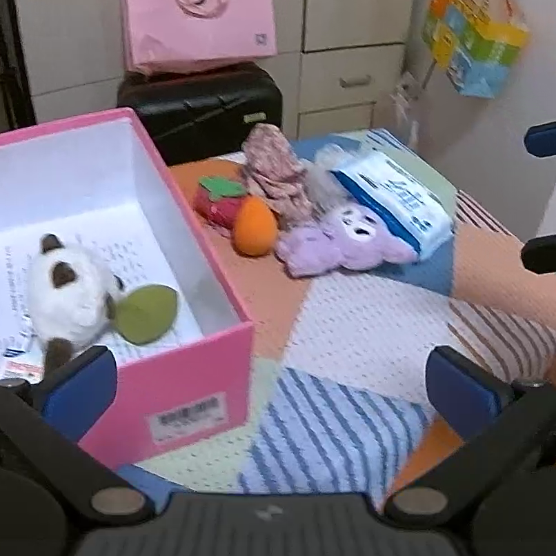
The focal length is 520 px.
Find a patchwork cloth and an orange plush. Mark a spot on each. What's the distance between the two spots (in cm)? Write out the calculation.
Patchwork cloth: pixel (396, 315), depth ≈ 42.4 cm
Orange plush: pixel (256, 225), depth ≈ 46.1 cm
Gap across the image ≈ 14.2 cm
Depth gap = 46.1 − 42.4 = 3.7 cm
Distance = √(gap across the image² + depth gap²) = √(14.2² + 3.7²) = 14.7 cm
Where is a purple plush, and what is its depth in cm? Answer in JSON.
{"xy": [341, 241], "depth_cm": 44.8}
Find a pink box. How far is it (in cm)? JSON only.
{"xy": [185, 359], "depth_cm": 26.2}
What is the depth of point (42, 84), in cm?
108.5
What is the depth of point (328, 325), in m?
0.415
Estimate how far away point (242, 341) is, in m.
0.275
